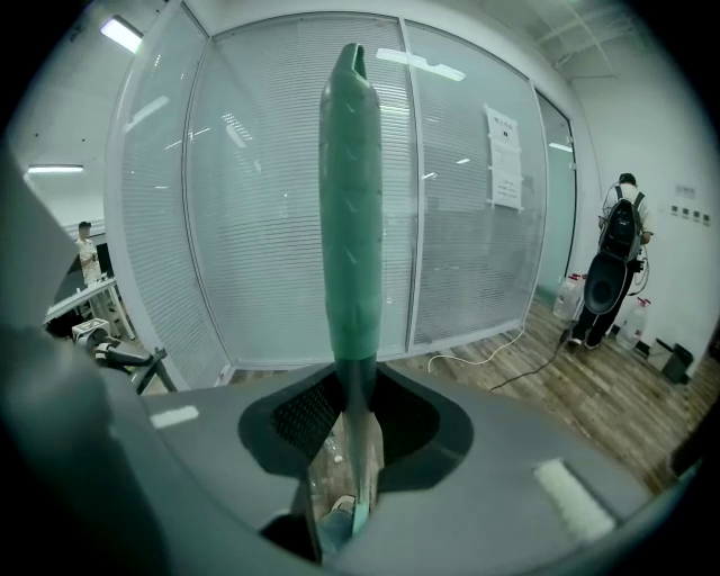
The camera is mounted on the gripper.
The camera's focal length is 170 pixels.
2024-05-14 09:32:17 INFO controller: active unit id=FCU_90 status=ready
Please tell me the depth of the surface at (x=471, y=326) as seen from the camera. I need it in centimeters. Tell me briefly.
The depth is 118.2 cm.
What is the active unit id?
The active unit id is FCU_90.
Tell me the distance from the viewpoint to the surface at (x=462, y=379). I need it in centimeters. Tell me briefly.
The camera is 89.1 cm from the surface at (x=462, y=379).
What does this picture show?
A fisheye view from a gripper shows a green, tapered object in front of glass partition walls, with a person wearing a backpack at the right and another figure at the left.
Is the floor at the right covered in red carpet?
No, the floor there is wood-look planks.
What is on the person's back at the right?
A dark backpack
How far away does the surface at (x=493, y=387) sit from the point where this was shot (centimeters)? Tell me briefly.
78.3 cm.
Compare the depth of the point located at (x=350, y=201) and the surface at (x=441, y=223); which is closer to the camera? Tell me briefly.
That would be the point located at (x=350, y=201).
